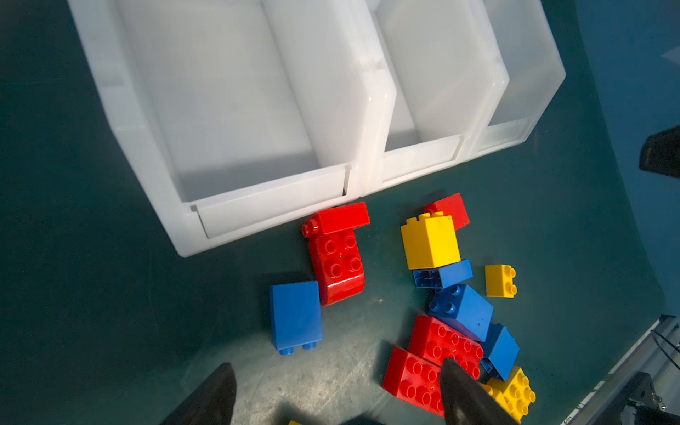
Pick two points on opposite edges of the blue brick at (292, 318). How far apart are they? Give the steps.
Real span ≈ 3.3 cm
Edge pixels: (270, 321), (320, 316)
Span in pixels = √((320 - 270)² + (321 - 316)²) = 50 px
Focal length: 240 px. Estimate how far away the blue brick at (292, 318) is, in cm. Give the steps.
Depth = focal length × real span / span in pixels = 240 × 3.3 / 50 = 15.8 cm
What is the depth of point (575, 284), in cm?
33.6
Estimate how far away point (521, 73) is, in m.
0.253
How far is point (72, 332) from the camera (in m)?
0.123
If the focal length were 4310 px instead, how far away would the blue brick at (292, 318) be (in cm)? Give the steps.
Depth = focal length × real span / span in pixels = 4310 × 3.3 / 50 = 284.5 cm
